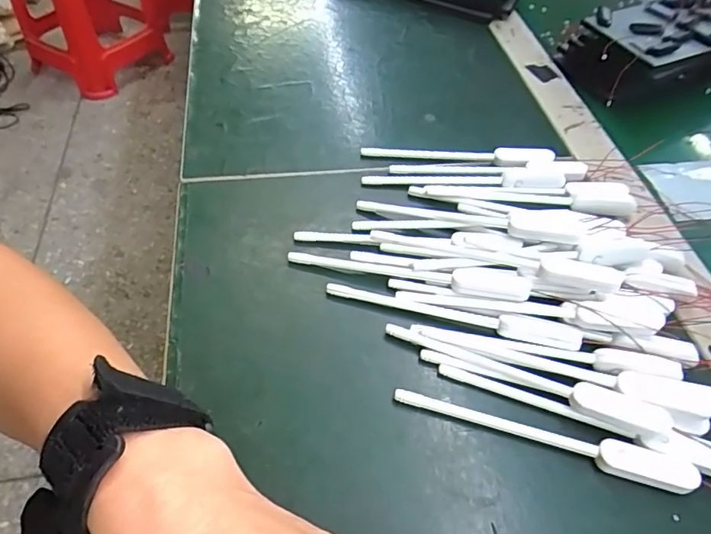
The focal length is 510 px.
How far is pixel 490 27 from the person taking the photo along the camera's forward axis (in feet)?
1.70

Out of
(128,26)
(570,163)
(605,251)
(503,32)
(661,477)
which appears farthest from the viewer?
(128,26)

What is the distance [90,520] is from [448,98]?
1.282 feet

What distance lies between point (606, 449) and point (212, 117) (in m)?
0.35

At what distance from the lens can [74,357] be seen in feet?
0.71

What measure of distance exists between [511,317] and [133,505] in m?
0.21

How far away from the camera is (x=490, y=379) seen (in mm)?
272

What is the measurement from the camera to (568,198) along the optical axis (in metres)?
0.35

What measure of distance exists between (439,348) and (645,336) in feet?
0.38

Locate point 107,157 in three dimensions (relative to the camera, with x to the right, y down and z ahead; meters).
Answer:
(-0.678, -0.300, 1.387)

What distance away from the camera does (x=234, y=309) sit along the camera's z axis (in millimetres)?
294

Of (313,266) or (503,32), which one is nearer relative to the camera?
(313,266)

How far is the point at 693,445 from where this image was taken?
0.25 meters

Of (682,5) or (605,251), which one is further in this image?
(682,5)

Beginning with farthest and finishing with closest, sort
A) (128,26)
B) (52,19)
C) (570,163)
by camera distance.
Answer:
(128,26) → (52,19) → (570,163)

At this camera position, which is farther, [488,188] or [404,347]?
[488,188]

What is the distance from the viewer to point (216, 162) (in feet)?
1.21

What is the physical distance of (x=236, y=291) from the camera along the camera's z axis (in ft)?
1.00

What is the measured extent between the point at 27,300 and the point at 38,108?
1.52 meters

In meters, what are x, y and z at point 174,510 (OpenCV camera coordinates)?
(-0.060, 0.081, 0.168)

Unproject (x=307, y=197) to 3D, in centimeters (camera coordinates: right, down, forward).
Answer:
(-3.4, -4.9, 35.7)

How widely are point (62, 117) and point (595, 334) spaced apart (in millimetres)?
1675

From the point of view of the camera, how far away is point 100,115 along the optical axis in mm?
1561
